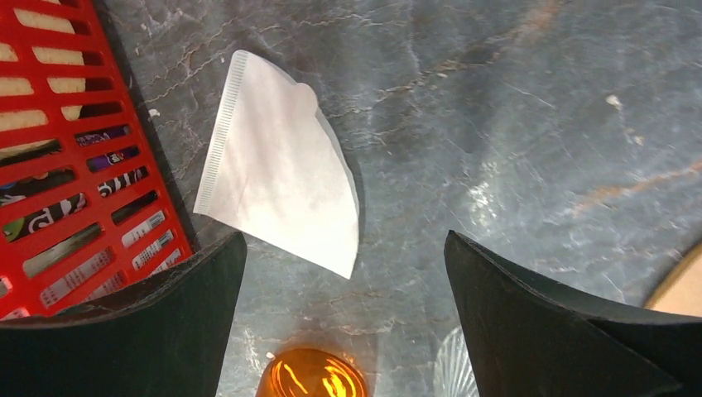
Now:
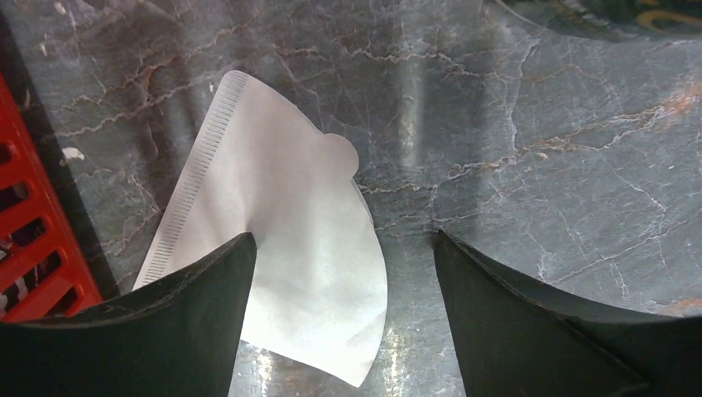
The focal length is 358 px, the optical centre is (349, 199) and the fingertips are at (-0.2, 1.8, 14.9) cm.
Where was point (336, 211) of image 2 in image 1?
[310, 140]
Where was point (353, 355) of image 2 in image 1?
[339, 250]
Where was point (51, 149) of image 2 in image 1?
[143, 111]
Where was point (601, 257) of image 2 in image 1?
[513, 155]
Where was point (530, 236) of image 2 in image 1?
[449, 141]
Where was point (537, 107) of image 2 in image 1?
[428, 40]
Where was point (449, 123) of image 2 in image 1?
[370, 61]
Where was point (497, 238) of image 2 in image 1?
[423, 144]
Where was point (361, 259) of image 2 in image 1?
[332, 178]
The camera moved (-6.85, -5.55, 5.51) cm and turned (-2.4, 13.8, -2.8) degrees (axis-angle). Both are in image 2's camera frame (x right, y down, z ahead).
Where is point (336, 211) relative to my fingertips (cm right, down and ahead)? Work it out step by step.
Match in image 1: (310, 140)
Lens distortion: small
Corrected for the turn = (310, 140) rotated by (2.4, -13.8, 2.8) degrees = (221, 116)
Disparity in x = 221 - 336 = -115 px
Pixels from centre = 221 - 349 = -128 px
Depth = (focal length * move right - pixels from centre * move ahead) / disparity = (358 * (-6.85) - (-128) * 5.51) / (-115) = (-2452.3 - (-705.28)) / (-115) = -1747.02 / (-115) = 15.2 cm
Right of the camera = (x - centre x) * depth / focal length = (336 - 349) * 15.2 / 358 = -0.6 cm
Down from the camera = (y - centre y) * depth / focal length = (211 - 199) * 15.2 / 358 = 0.5 cm
From the fingertips = (right, down, depth) - fingertips = (-0.6, 0.5, 15.2) - (-0.2, 1.8, 14.9) = (-0.4, -1.3, 0.3) cm
Between the fingers? maybe
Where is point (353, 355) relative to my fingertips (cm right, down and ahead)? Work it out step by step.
Match in image 1: (339, 250)
Lens distortion: small
Corrected for the turn = (339, 250) rotated by (2.4, -13.8, 2.8) degrees = (248, 234)
Disparity in y = 234 - 355 = -121 px
Pixels from centre = 234 - 199 = 35 px
Depth = (focal length * move down - pixels from centre * move ahead) / disparity = (358 * (-5.55) - 35 * 5.51) / (-121) = (-1986.9 - 192.85) / (-121) = -2179.75 / (-121) = 18.0 cm
Right of the camera = (x - centre x) * depth / focal length = (353 - 349) * 18.0 / 358 = 0.2 cm
Down from the camera = (y - centre y) * depth / focal length = (355 - 199) * 18.0 / 358 = 7.8 cm
From the fingertips = (right, down, depth) - fingertips = (0.2, 7.8, 18.0) - (-0.2, 1.8, 14.9) = (0.4, 6.0, 3.1) cm
Between the fingers? no
